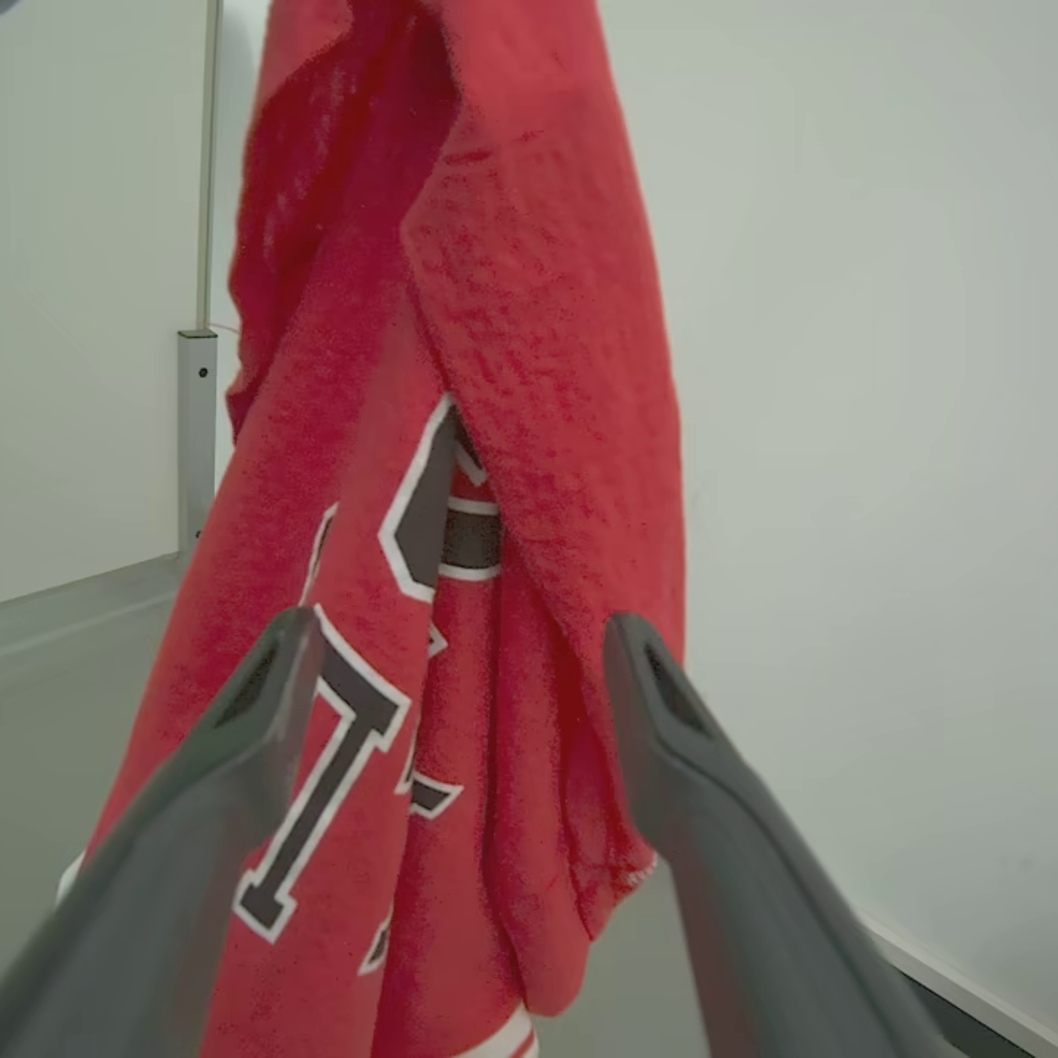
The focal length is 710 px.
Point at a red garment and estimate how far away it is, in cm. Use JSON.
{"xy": [391, 218], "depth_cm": 11.9}
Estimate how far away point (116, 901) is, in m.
0.06
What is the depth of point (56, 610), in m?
0.84
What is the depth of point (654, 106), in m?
0.60
